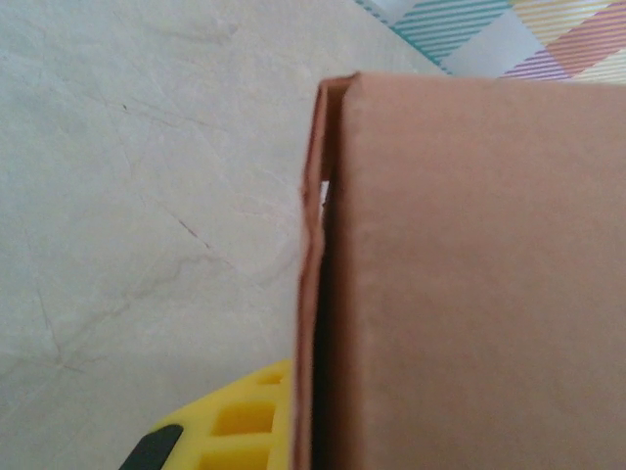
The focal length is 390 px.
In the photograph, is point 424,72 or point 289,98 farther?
point 424,72

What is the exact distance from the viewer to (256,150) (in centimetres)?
21.0

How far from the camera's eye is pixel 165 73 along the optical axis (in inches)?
7.39

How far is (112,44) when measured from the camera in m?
0.17

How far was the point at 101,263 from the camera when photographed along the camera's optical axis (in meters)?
0.14

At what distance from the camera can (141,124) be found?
0.17 meters

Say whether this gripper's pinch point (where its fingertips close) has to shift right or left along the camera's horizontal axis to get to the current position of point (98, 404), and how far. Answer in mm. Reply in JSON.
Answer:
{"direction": "left", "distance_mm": 70}

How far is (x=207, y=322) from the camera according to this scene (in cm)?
16.0

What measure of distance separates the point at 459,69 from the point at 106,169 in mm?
455

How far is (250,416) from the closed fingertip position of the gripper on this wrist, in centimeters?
2.5

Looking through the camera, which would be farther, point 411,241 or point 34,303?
point 34,303

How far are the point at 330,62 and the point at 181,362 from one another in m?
0.24

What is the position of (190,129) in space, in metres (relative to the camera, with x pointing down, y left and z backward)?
(-0.052, 0.057, -0.186)

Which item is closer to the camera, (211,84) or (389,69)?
(211,84)

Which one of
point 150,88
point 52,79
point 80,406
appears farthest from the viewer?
point 150,88

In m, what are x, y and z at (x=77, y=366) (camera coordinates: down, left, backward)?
(0.043, 0.076, -0.126)

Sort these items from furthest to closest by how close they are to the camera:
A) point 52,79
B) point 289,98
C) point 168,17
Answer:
point 289,98
point 168,17
point 52,79

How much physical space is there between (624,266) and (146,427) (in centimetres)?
14.3

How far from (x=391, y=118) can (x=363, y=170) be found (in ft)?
0.03

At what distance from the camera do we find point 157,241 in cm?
15.8

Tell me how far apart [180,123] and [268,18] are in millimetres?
122

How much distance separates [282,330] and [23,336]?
100mm

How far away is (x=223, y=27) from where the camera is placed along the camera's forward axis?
225 mm

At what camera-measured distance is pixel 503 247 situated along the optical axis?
0.05m

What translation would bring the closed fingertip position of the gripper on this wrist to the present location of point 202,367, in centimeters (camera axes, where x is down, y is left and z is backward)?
(1.7, 4.2, -6.0)

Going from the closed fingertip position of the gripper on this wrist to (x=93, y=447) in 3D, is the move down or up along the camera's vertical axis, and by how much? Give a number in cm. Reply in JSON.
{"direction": "down", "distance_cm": 3.3}

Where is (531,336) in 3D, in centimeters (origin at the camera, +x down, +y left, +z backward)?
(1.3, -2.9, -5.0)
